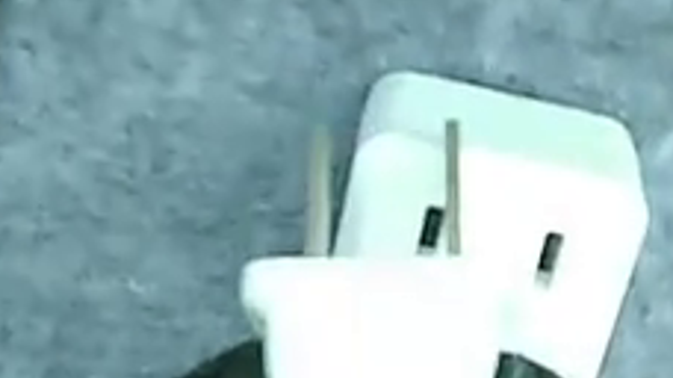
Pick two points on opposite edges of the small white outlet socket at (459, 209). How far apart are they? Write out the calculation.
Physical size ≈ 3.0 cm
Edges: (349, 174), (633, 265)
Size in the image = √((633 − 349)² + (265 − 174)²) = 298 px
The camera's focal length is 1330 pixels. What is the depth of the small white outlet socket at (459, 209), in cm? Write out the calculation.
Depth = focal length × physical size / size in the image = 1330 × 3.0 / 298 = 13.4 cm
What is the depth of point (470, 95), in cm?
13.7
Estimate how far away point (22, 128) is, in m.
0.14
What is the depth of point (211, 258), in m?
0.15
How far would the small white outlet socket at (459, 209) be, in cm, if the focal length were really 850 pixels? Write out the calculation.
Depth = focal length × physical size / size in the image = 850 × 3.0 / 298 = 8.6 cm
